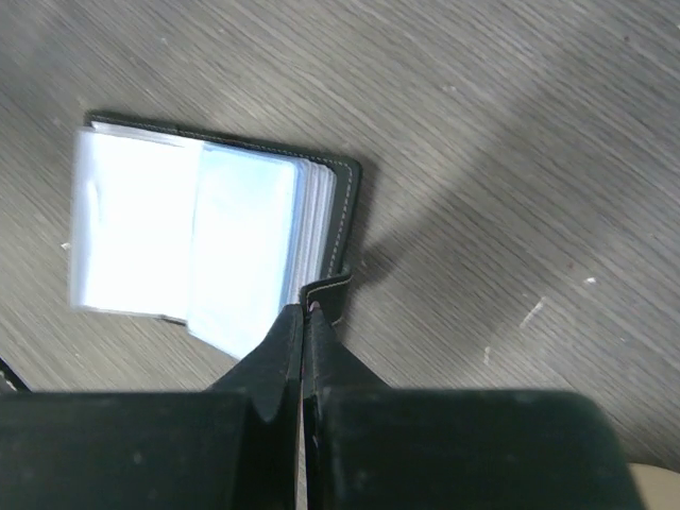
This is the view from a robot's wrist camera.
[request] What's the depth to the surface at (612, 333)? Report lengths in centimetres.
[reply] Roughly 18.5 cm from the viewpoint.
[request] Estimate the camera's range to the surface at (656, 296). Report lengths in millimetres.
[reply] Estimated at 178 mm.
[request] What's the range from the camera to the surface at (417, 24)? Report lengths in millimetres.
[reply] 184 mm.
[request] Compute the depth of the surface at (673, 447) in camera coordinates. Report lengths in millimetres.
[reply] It's roughly 187 mm from the lens.
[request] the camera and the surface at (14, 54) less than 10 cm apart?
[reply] No.
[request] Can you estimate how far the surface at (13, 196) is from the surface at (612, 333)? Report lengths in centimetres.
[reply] Roughly 32.7 cm.
